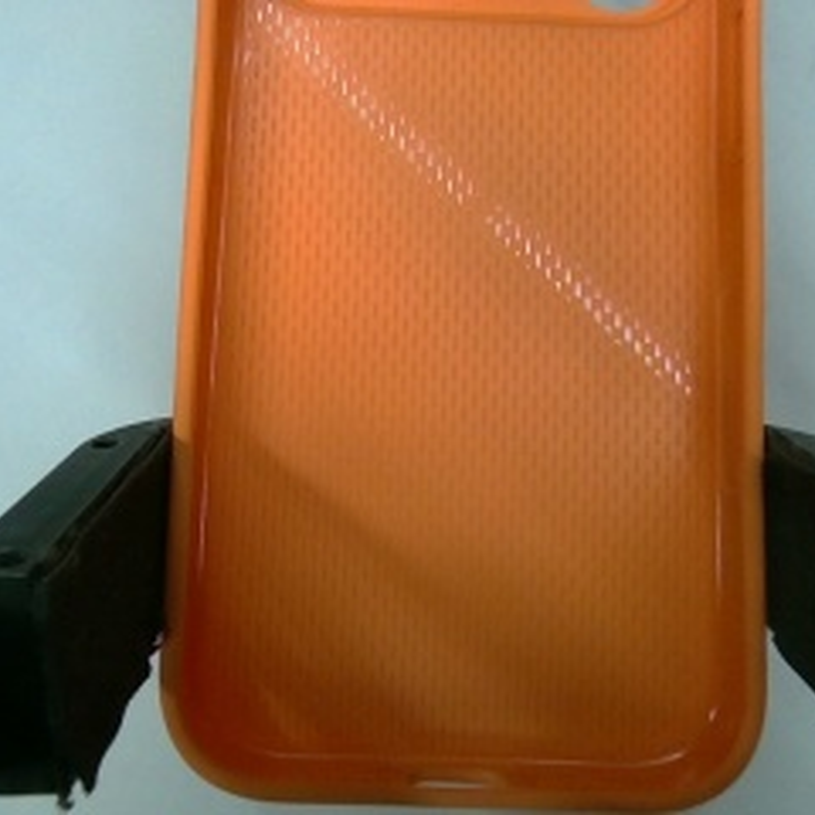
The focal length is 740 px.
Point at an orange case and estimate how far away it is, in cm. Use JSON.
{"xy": [463, 619], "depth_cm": 8.7}
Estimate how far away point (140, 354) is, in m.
0.140
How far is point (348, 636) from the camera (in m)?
0.087
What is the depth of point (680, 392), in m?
0.090
